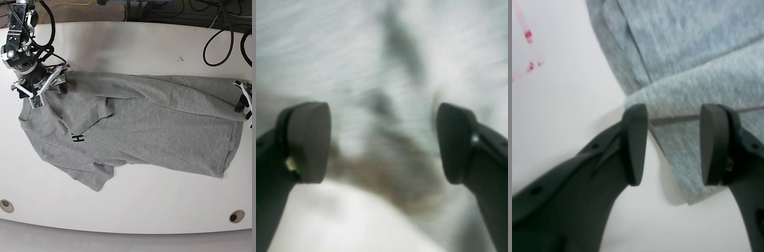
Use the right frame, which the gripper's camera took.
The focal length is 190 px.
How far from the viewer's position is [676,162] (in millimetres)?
196

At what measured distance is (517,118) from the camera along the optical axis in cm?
27.6

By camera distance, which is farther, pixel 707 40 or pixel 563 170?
pixel 707 40

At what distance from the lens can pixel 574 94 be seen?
24.1 centimetres

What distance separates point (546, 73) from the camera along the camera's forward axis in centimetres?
25.4

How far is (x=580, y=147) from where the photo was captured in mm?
243

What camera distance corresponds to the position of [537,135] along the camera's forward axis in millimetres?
266

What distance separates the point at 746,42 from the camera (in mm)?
163

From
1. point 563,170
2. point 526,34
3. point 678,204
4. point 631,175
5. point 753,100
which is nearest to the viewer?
point 563,170

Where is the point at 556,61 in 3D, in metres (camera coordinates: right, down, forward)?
(-0.091, -0.075, 0.247)

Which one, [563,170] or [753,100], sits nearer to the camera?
[563,170]

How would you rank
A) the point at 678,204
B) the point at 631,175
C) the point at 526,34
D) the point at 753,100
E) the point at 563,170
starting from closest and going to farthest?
the point at 563,170 < the point at 631,175 < the point at 753,100 < the point at 678,204 < the point at 526,34

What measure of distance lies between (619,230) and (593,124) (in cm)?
12.8

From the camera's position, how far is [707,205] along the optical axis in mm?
187

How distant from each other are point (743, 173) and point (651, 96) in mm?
136

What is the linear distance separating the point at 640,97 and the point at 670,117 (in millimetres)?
38

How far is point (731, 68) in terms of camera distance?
0.16 meters

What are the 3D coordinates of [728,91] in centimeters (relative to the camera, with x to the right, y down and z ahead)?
(8.5, -3.3, 16.7)

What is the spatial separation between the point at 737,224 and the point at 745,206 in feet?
0.42

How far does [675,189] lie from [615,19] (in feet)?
0.64

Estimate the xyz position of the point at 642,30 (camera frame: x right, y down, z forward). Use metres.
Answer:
(0.006, -0.100, 0.202)

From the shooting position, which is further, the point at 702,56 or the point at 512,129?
the point at 512,129

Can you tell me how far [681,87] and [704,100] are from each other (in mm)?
26
